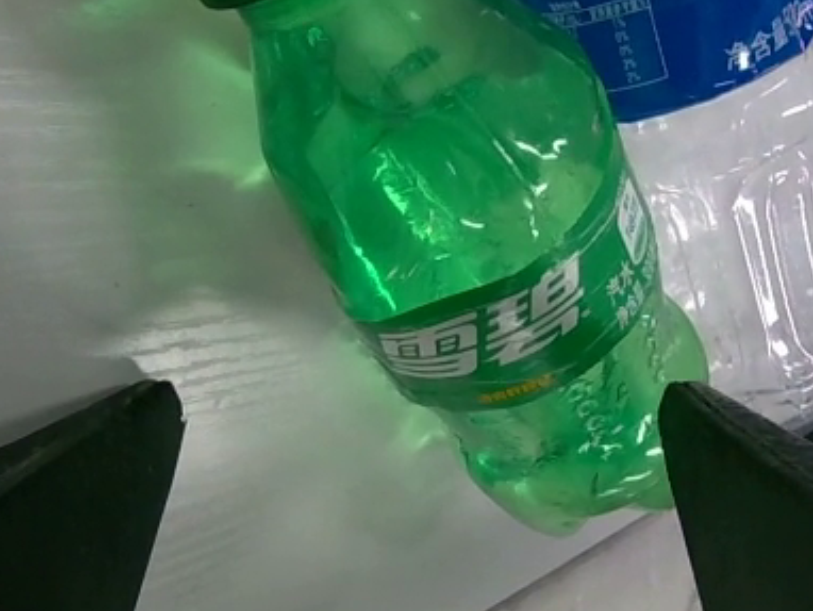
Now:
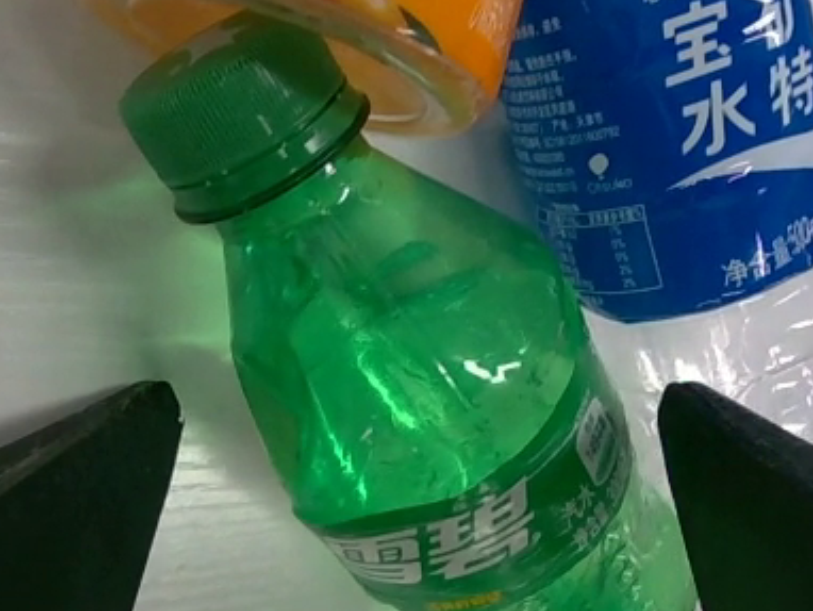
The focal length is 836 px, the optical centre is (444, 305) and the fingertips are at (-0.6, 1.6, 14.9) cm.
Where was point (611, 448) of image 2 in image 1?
[643, 229]
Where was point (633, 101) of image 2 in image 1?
out of view
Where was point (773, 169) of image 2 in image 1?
out of view
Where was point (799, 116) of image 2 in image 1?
out of view
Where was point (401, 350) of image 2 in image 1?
[453, 129]
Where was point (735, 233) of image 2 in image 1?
[737, 14]
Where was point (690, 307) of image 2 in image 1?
[693, 97]
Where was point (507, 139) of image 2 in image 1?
out of view
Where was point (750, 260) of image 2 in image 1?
[752, 42]
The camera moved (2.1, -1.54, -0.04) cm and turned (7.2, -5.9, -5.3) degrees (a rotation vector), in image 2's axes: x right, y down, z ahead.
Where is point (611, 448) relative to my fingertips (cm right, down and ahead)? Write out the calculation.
Same point in image 1: (643, 229)
Lens distortion: small
With the camera's turn undone = (643, 229) rotated by (-7.2, 5.9, 5.3) degrees = (738, 357)
Parallax in x = 738 − 611 = 127 px
Pixels from centre = 738 − 444 = 294 px
Depth = (focal length × move right − pixels from centre × move ahead) / parallax = (836 × 2.1 − 294 × (-0.04)) / 127 = (1755.6 − (-11.76)) / 127 = 1767.36 / 127 = 13.9 cm
Right of the camera = (x − centre x) × depth / focal length = (611 − 444) × 13.9 / 836 = 2.8 cm
Down from the camera = (y − centre y) × depth / focal length = (448 − 305) × 13.9 / 836 = 2.4 cm
Offset = (right, down, depth) − fingertips = (2.8, 2.4, 13.9) − (-0.6, 1.6, 14.9) = (3.4, 0.8, -1.0) cm
Would the fingertips close on that exact spot? maybe
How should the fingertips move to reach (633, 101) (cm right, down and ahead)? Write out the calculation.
Same point in image 1: out of view, so can't triangulate
Depth by eye ≈ 14.8 cm
Right of the camera = (x − centre x) × depth / focal length = (633 − 444) × 14.8 / 836 = 3.3 cm
Down from the camera = (y − centre y) × depth / focal length = (101 − 305) × 14.8 / 836 = -3.6 cm
Offset = (right, down, depth) − fingertips = (3.3, -3.6, 14.8) − (-0.6, 1.6, 14.9) = (3.9, -5.2, -0.1) cm
Would the fingertips close on that exact spot? no
